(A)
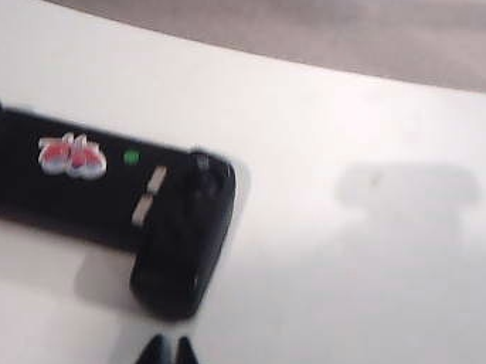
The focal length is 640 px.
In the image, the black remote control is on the left.
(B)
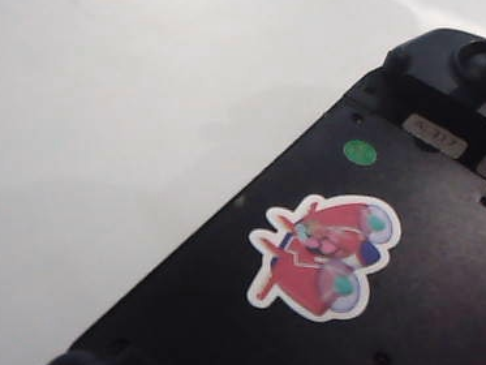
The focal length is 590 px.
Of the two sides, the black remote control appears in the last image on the right.
